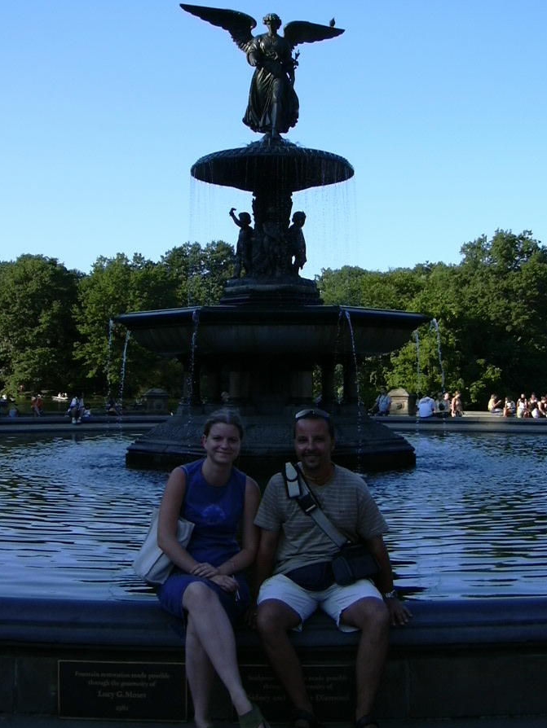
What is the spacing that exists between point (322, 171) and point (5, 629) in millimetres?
13269

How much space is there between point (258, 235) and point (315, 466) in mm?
12470

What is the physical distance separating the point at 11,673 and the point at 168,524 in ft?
2.85

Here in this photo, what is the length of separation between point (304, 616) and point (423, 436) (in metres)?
15.6

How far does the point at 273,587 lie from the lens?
3.94 metres

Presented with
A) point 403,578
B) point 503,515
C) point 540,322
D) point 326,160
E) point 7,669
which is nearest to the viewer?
point 7,669

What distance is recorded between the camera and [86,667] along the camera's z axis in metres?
3.79

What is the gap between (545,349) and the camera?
57.8 meters

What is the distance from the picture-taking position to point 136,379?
55320mm

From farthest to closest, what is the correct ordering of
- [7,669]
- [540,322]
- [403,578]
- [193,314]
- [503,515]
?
[540,322] → [193,314] → [503,515] → [403,578] → [7,669]

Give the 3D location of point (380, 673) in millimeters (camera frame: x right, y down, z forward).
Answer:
(407, 1184, 3660)

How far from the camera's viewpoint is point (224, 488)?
4.28 m

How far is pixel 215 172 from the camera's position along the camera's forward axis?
16.6 m

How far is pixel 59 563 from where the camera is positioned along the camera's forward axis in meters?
5.88

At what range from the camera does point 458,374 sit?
52.4 m

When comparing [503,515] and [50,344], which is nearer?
[503,515]

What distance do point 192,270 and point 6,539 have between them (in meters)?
70.9

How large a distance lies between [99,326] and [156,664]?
54.6 meters

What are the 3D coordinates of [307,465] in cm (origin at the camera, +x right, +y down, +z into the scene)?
(15, 44, 413)

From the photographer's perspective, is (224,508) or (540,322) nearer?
(224,508)

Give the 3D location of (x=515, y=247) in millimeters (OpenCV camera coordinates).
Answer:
(16098, -7723, 64120)

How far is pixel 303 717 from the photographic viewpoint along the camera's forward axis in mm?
3609

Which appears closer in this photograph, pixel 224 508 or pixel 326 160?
pixel 224 508
